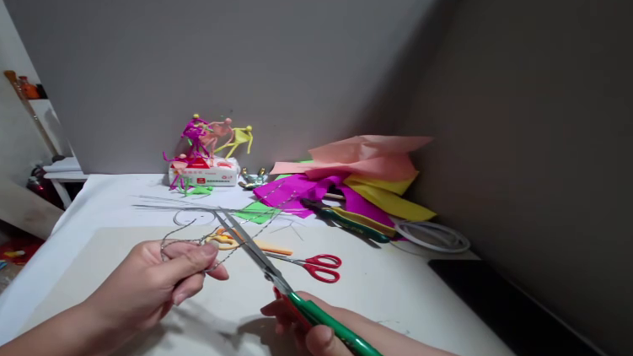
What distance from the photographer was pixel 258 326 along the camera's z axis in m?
0.261

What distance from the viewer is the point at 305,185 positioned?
0.616 metres

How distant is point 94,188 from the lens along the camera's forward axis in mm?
508

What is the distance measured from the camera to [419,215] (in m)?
0.579

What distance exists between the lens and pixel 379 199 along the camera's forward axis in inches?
23.51

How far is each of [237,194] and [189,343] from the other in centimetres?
40.2

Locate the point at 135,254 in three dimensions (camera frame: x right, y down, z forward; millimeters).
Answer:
(-135, 77, 165)

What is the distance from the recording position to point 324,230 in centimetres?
48.9

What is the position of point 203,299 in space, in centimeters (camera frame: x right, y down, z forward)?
(-12.5, 19.5, 27.4)

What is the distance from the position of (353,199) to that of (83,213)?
1.818ft

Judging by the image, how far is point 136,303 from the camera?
133 millimetres

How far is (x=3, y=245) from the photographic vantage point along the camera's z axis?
856 millimetres

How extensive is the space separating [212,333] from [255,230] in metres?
0.232

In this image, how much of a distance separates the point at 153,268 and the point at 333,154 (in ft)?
1.755

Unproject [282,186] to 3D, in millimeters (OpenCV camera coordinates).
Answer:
(-71, 24, 597)

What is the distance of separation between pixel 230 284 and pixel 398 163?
0.458 meters

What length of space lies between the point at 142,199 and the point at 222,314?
38.3 centimetres

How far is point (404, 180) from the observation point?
0.640 metres
